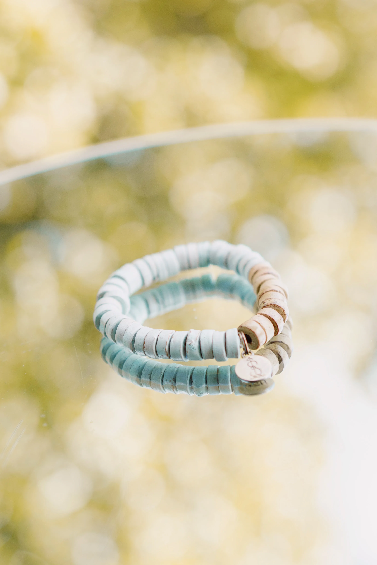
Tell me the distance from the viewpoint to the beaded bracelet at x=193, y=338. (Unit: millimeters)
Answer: 247 mm from the camera.
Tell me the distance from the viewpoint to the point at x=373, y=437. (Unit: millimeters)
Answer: 230 mm from the camera.
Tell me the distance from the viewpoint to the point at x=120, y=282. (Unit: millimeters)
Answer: 289 mm from the camera.
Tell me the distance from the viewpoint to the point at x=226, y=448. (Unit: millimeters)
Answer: 230 mm from the camera.
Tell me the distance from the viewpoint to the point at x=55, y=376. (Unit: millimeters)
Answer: 261 mm from the camera.
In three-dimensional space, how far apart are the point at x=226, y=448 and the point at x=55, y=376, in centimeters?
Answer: About 6.9 cm apart.
